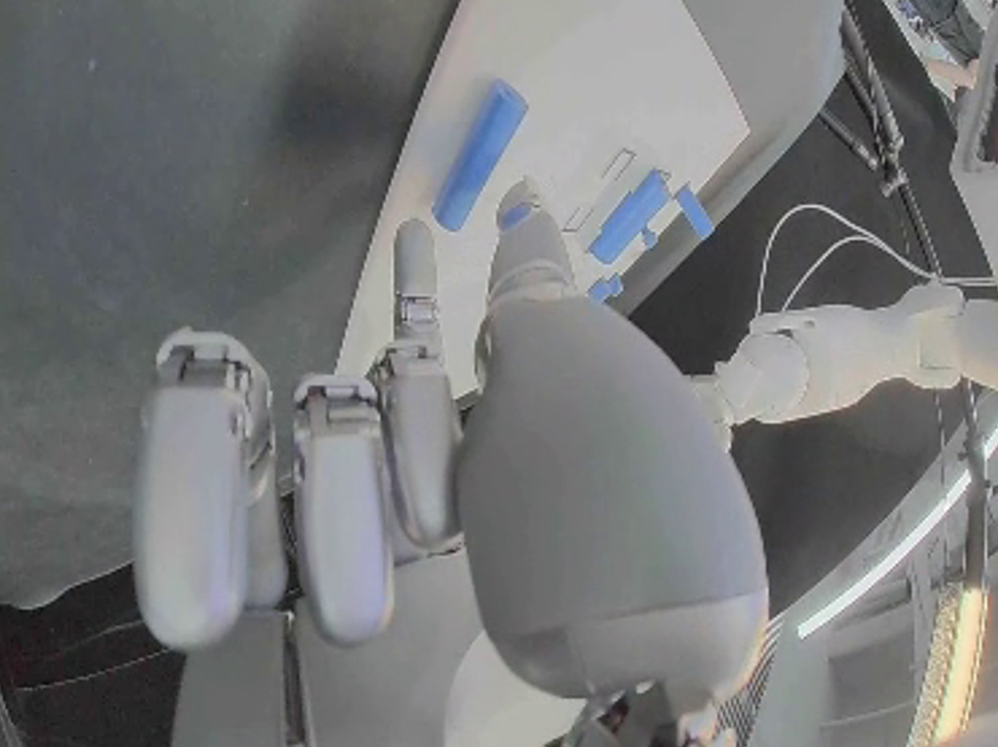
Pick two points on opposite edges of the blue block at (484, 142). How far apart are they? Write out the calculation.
True size ≈ 5.0 cm
Edges: (443, 227), (511, 90)
Size in pixels = √((511 − 443)² + (227 − 90)²) = 153 px
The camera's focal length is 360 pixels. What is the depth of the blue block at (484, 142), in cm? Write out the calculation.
Depth = focal length × true size ÷ size in pixels = 360 × 5.0 ÷ 153 = 11.8 cm
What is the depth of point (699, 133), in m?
0.241
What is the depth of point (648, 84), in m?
0.162
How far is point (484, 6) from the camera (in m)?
0.091
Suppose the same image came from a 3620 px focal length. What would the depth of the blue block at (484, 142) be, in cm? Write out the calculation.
Depth = focal length × true size ÷ size in pixels = 3620 × 5.0 ÷ 153 = 118.3 cm
